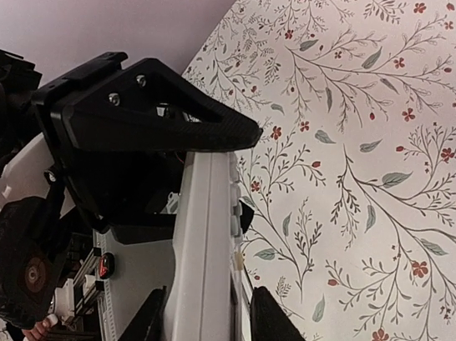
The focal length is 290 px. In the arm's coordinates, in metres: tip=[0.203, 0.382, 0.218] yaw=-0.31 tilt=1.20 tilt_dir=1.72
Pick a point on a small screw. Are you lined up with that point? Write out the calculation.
Small screw: at (114, 97)
Going straight down, the gripper lands at: (377, 287)
Offset right in the image ≈ -0.016 m
Offset up in the image ≈ 0.083 m
Image right, in the arm's axes = (cos(yaw), sin(yaw)) = (cos(-0.31), sin(-0.31)) = (0.952, -0.305)
Image up, in the arm's axes = (-sin(yaw), cos(yaw)) = (0.305, 0.952)
Move = offset right * image right + offset up * image up = -0.016 * (0.952, -0.305) + 0.083 * (0.305, 0.952) = (0.010, 0.084) m
New position = tip + move = (0.203, 0.382) + (0.010, 0.084) = (0.213, 0.466) m
Length of the move = sqrt(0.010^2 + 0.084^2) = 0.085 m
Lined up (within 0.02 m)? 0.085 >= 0.02, so no
